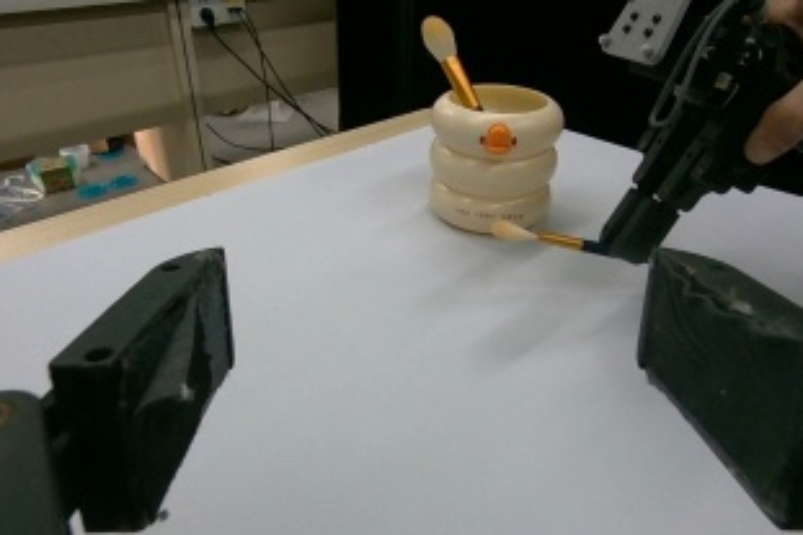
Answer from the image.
[request] Is the holder's width bigger than 70 millimetres? Return a boolean.
[reply] true
[request] Along the viewing direction, how far away is the holder? Report lengths in mm. Roughly is fine. Don't use digits.
[reply] four hundred ten millimetres
